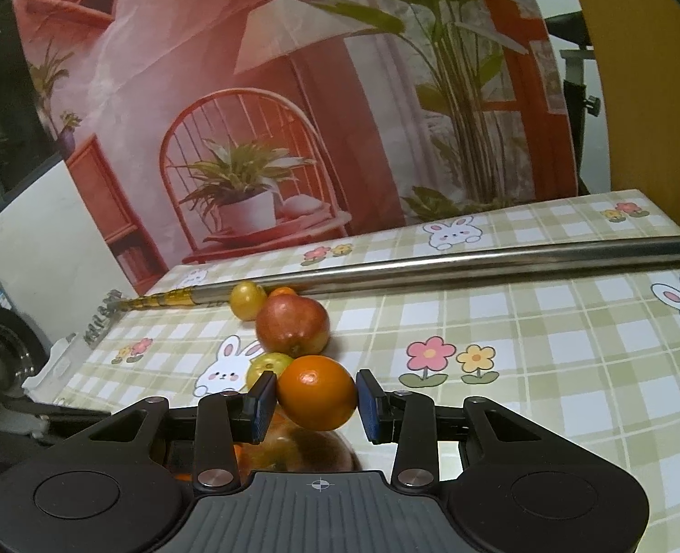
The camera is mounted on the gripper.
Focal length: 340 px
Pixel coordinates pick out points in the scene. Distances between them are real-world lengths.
Kindly provide the distance between the spot at pixel [429, 147] and the spot at pixel [355, 339].
about 45.1 cm
If you measured straight from the table seen at [560, 344] to the bigger orange seen at [317, 392] with a ruler, what would you get?
about 20.8 cm
Is the distance from the camera to the table seen at [560, 344] greater than the distance to the bigger orange seen at [317, 392]? Return a boolean.
true
is the spot at pixel [289, 139] closer than 40 cm to the camera
Return a boolean.
false
